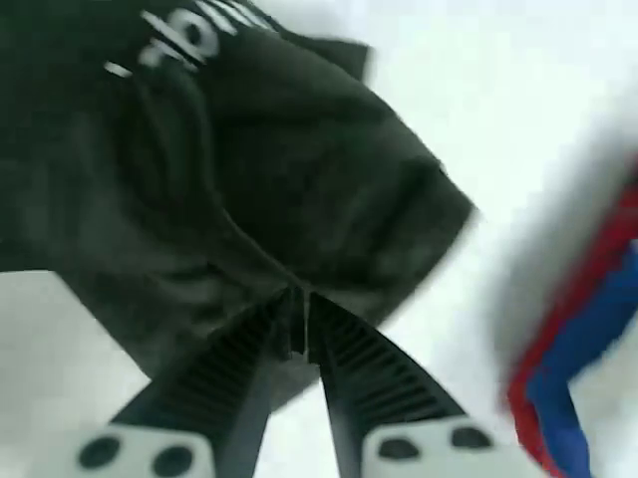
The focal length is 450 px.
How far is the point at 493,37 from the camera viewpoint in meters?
0.18

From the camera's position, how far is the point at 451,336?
19.9 centimetres

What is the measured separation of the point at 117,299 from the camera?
18.2cm

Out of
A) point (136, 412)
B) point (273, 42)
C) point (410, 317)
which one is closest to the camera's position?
point (136, 412)

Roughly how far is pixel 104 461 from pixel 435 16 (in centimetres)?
17.5

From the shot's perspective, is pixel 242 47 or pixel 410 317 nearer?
pixel 242 47

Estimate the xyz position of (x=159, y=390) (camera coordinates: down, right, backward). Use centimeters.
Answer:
(3.0, -3.3, -8.8)

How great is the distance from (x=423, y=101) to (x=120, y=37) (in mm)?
113

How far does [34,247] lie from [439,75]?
0.17 m

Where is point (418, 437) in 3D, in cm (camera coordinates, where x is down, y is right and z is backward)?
(3.3, 1.5, -7.5)

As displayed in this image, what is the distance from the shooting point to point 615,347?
155 mm

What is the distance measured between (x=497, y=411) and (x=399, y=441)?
0.16 meters

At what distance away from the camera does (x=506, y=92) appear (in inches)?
7.08

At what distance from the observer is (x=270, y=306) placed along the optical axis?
12.3cm

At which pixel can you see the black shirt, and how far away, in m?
[249,150], 0.171 m

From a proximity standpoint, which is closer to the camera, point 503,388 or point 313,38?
point 313,38

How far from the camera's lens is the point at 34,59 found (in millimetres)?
157

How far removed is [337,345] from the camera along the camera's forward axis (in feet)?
0.35
